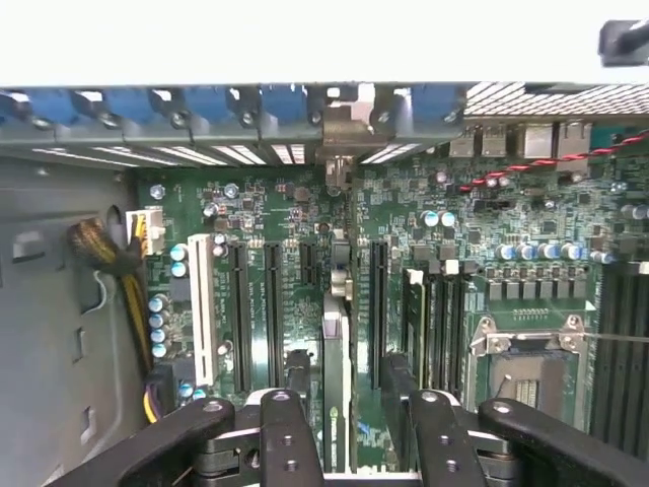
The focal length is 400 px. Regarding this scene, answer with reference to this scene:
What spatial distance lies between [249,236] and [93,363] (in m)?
0.101

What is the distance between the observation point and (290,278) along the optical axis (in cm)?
23.6

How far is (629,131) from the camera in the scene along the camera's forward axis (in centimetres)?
22.1

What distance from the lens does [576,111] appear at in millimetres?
185

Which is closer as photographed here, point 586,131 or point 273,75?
point 273,75

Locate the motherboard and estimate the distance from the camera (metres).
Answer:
(486,219), 0.236 metres

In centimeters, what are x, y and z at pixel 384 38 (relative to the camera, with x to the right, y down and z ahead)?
(1.2, -4.1, 7.8)

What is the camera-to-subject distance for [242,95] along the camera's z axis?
112mm

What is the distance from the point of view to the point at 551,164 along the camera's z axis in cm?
20.7

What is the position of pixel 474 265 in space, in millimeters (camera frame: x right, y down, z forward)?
(84, 9, 221)

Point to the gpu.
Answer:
(337,355)

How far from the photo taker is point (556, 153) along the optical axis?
204mm

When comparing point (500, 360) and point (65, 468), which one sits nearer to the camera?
point (65, 468)

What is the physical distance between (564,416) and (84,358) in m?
0.279

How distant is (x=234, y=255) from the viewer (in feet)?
0.740

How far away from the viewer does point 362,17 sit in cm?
7.7

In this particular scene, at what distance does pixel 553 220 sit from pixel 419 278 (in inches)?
3.68

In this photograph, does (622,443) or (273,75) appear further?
(622,443)

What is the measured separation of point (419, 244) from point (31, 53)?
199mm
